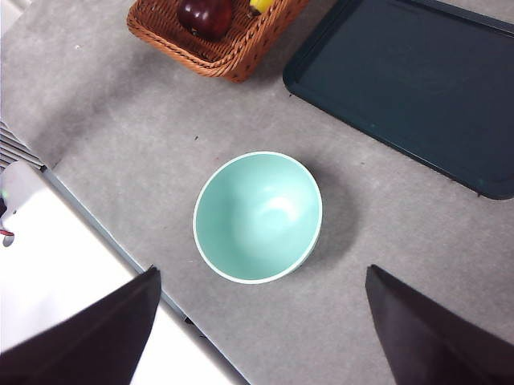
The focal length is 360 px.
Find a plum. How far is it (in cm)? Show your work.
Location: (206, 16)
Edges: (179, 20), (231, 20)
Size in pixels = 231 − 179 = 52 px
Real size ≈ 6.2 cm
Distance from the camera = focal length × real size / size in pixels = 360 × 6.2 / 52 = 42.9 cm
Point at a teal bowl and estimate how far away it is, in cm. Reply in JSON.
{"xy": [257, 217], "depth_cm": 36.9}
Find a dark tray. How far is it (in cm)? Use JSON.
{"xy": [418, 89], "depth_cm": 36.3}
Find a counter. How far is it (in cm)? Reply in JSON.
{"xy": [121, 120], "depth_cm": 48.3}
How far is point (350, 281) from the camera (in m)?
0.326
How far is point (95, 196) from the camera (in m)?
0.453
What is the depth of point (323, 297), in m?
0.328
